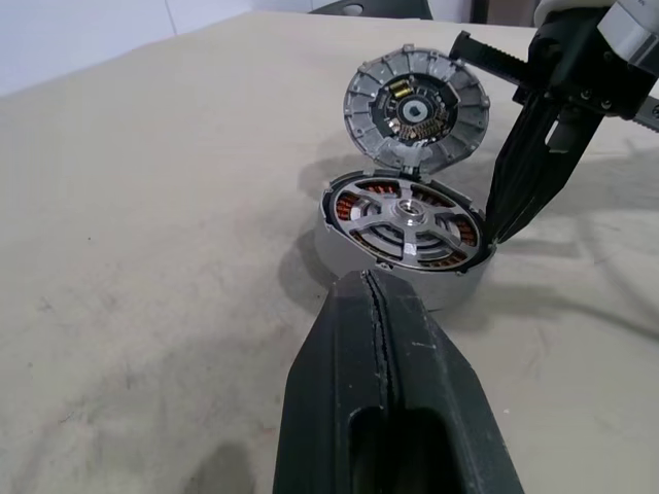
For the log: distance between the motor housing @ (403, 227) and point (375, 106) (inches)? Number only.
3
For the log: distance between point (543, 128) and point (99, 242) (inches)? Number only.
10
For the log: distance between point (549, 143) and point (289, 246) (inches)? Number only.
6
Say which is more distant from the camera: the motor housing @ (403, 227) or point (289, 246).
point (289, 246)
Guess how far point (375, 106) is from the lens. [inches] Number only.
9
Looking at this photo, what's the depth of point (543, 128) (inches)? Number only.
8
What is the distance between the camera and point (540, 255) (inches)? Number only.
9
